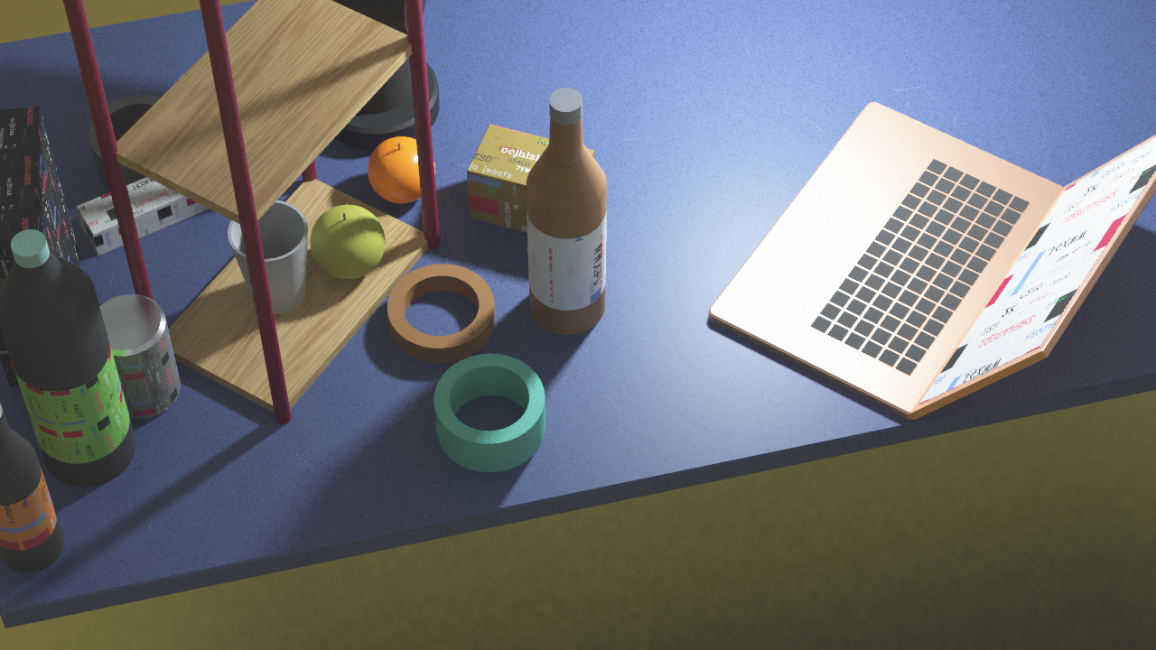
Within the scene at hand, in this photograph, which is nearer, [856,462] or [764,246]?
[764,246]

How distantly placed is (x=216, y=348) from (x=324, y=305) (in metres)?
0.116

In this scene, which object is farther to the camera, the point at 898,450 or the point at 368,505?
the point at 898,450

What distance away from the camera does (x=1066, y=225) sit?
2290mm

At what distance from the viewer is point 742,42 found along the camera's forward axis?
2.549 metres

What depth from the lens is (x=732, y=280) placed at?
2.330 meters

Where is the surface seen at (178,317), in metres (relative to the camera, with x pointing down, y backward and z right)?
(-0.008, -2.318, -0.400)

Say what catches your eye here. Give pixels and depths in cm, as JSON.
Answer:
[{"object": "can", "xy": [142, 354], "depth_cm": 216.2}]

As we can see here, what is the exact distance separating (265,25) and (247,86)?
7.8 centimetres

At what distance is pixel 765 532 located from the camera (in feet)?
9.437

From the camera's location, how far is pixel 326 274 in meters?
2.335

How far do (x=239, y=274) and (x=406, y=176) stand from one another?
0.197 m

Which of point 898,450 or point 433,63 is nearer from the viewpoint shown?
point 433,63

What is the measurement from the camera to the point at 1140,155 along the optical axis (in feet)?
7.439

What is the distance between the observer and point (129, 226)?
2.130 m

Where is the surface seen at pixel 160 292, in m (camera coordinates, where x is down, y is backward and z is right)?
(-0.032, -2.336, -0.422)

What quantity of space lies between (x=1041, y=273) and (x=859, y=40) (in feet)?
1.439

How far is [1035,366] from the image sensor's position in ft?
7.479
